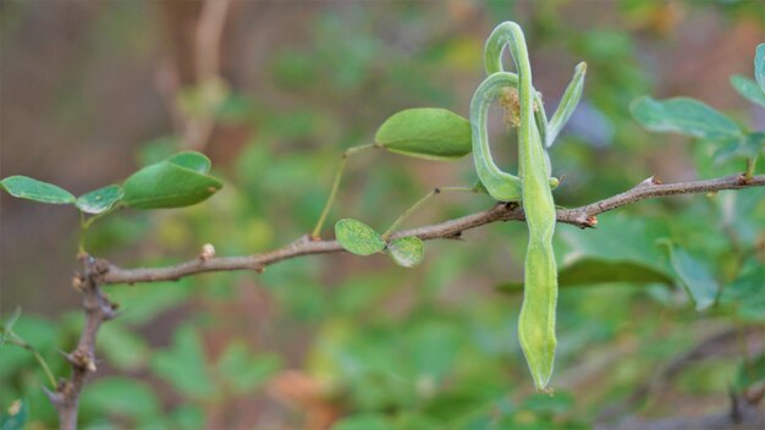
The green leaf located at x=600, y=274 — depth?
A. 424 millimeters B. 1963 millimeters C. 912 millimeters D. 197 millimeters
Answer:
A. 424 millimeters
Can you estimate how long the oval leaf located at x=683, y=117 is?
A. 17 millimeters B. 70 millimeters C. 8 millimeters D. 34 millimeters
Answer:
D. 34 millimeters
What's the physical length of the green leaf located at x=600, y=274?
A. 56 millimeters B. 107 millimeters
Answer:
A. 56 millimeters
